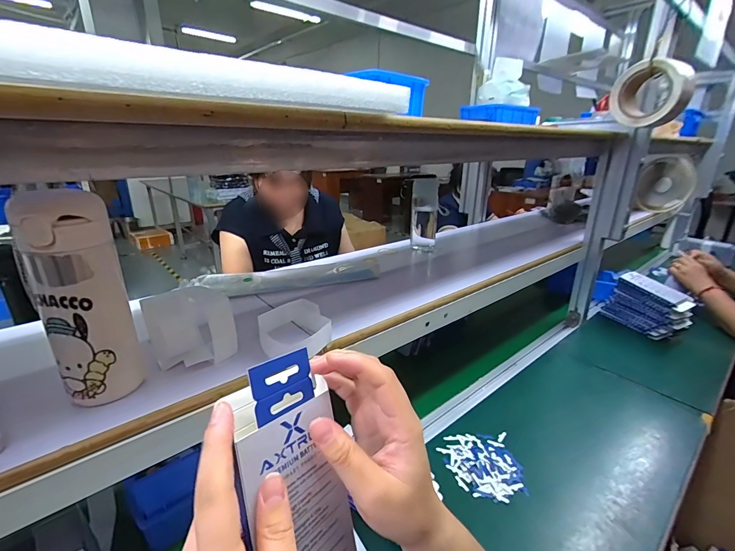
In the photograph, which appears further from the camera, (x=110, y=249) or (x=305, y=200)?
(x=305, y=200)

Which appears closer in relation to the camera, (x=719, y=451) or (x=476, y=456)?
(x=476, y=456)

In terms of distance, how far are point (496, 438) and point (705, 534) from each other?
0.853m

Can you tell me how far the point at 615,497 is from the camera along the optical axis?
19.86 inches

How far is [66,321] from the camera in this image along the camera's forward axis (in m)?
0.302

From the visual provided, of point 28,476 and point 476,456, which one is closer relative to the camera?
point 28,476

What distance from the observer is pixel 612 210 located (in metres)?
0.845

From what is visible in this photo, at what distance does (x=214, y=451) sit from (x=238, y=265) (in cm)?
96.5

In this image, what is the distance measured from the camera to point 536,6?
45.39 inches

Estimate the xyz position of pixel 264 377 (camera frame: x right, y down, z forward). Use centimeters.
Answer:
(-6.2, 6.2, 21.5)

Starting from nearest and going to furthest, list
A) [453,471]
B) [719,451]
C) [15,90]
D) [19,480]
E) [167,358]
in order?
[15,90] → [19,480] → [167,358] → [453,471] → [719,451]

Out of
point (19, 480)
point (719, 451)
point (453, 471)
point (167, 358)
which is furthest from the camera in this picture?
point (719, 451)

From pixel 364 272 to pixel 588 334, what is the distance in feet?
2.116

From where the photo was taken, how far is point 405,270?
82.0 centimetres

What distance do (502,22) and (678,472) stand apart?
1279 mm

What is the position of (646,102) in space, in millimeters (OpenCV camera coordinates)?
(620, -385, 793)

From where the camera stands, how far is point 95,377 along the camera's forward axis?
326 millimetres

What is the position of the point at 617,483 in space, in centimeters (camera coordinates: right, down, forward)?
(36.6, 30.4, 52.2)

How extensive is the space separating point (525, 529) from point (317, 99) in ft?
1.855

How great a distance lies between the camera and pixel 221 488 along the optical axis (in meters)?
0.174

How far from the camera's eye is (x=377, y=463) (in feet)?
0.769

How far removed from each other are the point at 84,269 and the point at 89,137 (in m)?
0.122

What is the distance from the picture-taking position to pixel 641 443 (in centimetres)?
59.2
